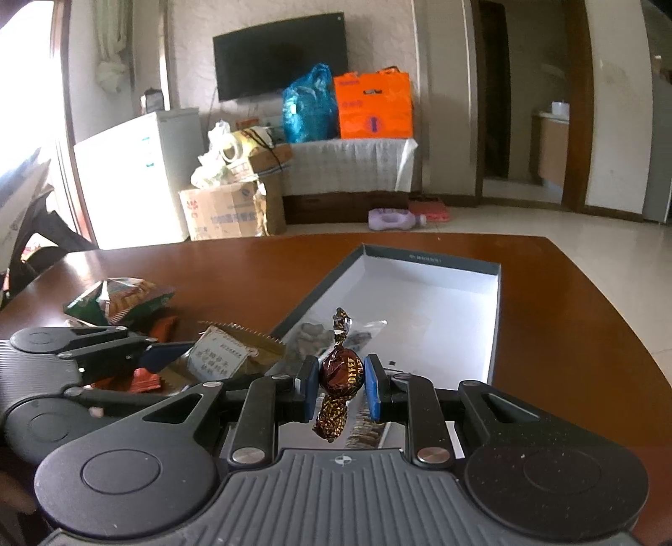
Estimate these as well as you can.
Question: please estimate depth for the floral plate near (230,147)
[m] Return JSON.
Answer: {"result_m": null}

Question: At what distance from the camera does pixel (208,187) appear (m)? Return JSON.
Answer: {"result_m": 1.47}

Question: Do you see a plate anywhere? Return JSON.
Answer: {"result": false}

